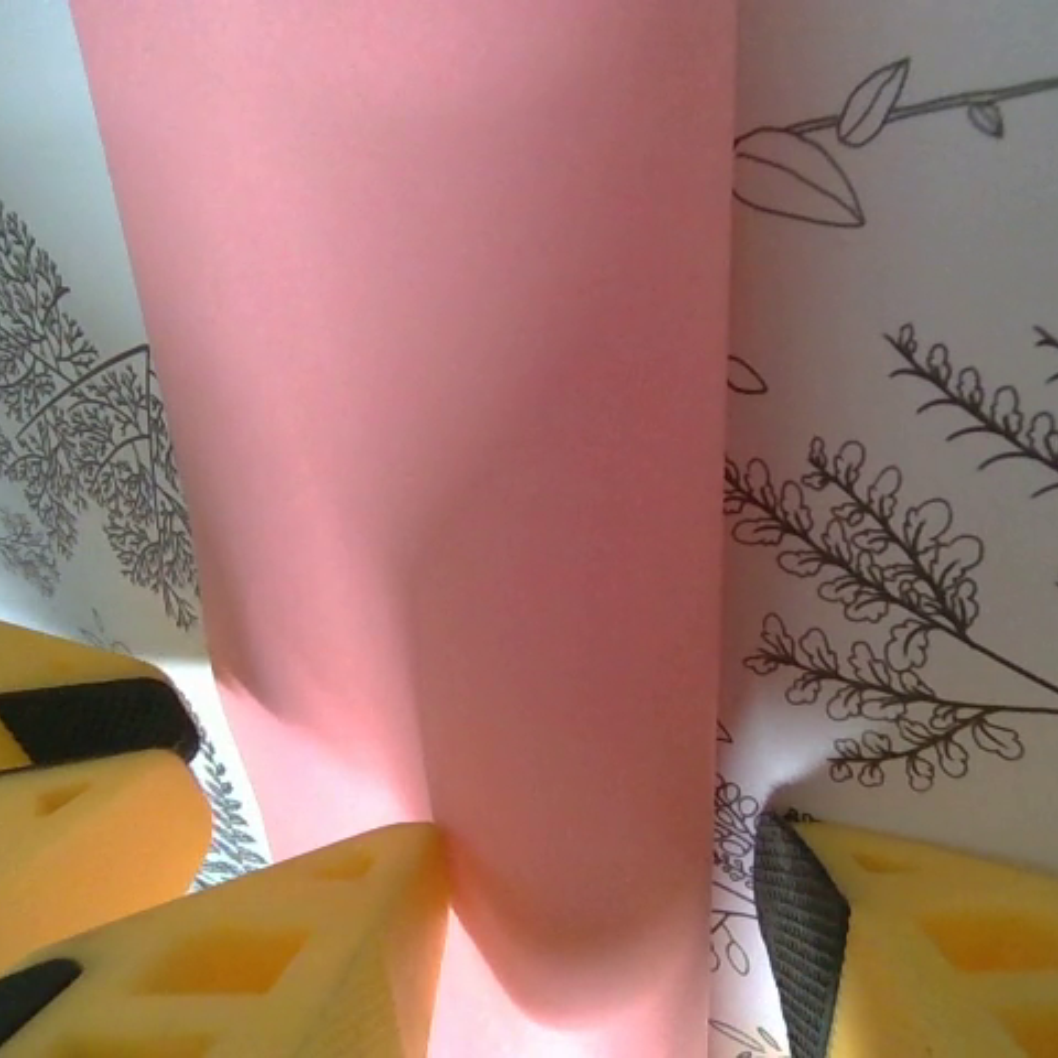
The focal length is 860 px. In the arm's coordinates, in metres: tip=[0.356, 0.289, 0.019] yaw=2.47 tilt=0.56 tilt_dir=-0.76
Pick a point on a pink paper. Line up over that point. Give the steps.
Pink paper: at (426, 225)
Spot straight below the gripper: (617, 856)
Offset right in the image ~ -0.015 m
Offset up in the image ~ 0.064 m
Image right, in the arm's axes = (cos(yaw), sin(yaw)) = (cos(2.47), sin(2.47)) = (-0.783, 0.622)
Image up, in the arm's axes = (-sin(yaw), cos(yaw)) = (-0.622, -0.783)
Move = offset right * image right + offset up * image up = -0.015 * (-0.783, 0.622) + 0.064 * (-0.622, -0.783) = (-0.028, -0.059) m
New position = tip + move = (0.356, 0.289) + (-0.028, -0.059) = (0.328, 0.230) m
Length of the move = sqrt((-0.028)**2 + (-0.059)**2) = 0.065 m
Already lined up (within 0.02 m)? 0.065 >= 0.02, so no
